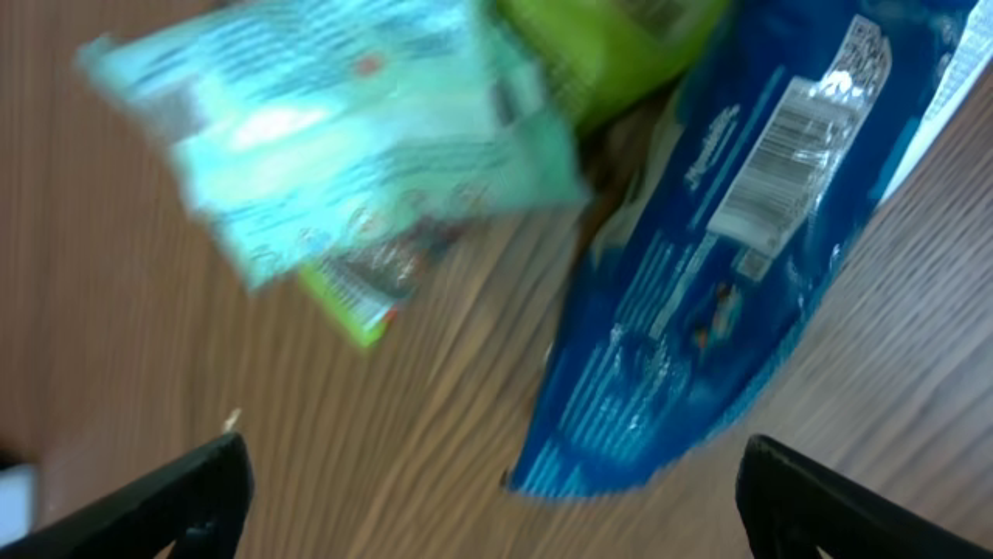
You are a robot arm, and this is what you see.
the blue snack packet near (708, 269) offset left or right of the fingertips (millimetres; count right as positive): 57
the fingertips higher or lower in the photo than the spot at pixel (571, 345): lower
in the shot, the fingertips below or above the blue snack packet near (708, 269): below
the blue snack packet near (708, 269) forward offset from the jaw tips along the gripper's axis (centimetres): 5
